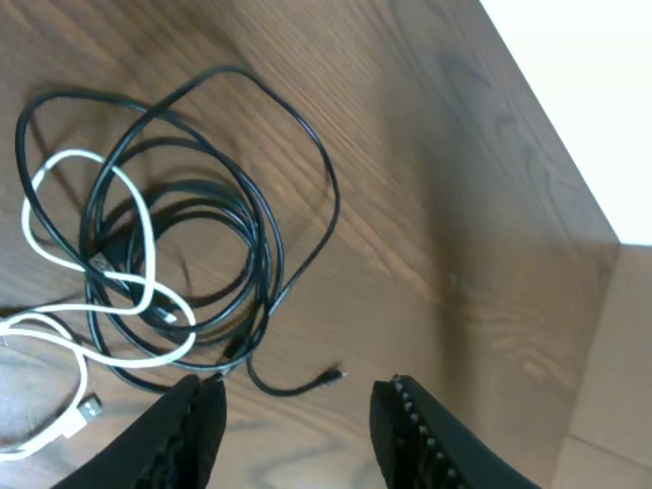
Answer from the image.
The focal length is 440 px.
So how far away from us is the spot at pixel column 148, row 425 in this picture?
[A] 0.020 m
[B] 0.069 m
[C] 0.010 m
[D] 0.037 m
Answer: B
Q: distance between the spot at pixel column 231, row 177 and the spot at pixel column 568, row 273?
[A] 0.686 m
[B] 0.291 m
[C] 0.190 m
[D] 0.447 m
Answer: A
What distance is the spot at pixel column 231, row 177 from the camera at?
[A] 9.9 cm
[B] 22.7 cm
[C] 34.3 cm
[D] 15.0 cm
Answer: C
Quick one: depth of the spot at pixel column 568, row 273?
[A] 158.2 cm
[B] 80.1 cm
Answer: B
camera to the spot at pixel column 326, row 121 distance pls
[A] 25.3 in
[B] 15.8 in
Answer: B
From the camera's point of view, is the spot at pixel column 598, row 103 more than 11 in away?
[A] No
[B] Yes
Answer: B
